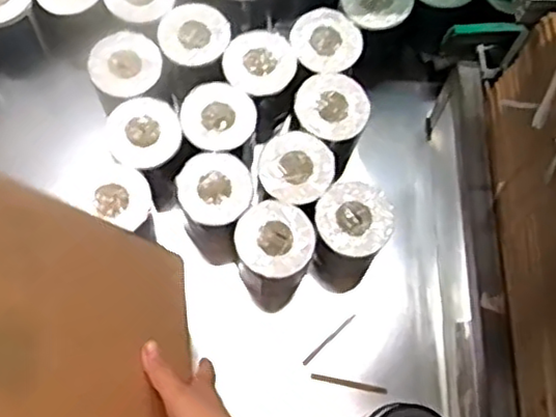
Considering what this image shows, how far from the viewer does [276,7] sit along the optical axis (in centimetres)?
102.5

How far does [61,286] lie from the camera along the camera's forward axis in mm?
525

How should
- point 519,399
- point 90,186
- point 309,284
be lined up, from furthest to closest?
point 309,284 → point 90,186 → point 519,399

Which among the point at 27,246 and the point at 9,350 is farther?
the point at 27,246

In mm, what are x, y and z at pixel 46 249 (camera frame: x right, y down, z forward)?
(-180, 32, 524)

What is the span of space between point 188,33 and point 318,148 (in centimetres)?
23.0

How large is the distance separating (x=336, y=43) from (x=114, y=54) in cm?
28.6

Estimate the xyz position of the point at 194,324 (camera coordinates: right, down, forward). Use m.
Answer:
(-0.108, 0.149, 0.873)

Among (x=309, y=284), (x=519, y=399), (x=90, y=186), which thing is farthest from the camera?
(x=309, y=284)

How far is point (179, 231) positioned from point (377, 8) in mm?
392

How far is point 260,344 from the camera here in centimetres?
86.8

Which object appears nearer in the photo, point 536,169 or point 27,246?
point 27,246

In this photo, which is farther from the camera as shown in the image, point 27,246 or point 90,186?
point 90,186

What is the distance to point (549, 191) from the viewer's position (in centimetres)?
68.6

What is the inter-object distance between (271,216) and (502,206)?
261mm

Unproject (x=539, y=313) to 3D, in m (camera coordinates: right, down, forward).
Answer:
(0.258, 0.104, 0.675)

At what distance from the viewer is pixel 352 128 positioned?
840mm

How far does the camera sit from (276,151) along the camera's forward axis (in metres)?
0.83

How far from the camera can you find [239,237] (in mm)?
801

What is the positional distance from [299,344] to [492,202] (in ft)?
0.98

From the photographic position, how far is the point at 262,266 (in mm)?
788

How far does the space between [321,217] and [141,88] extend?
0.28m

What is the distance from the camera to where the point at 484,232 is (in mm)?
757
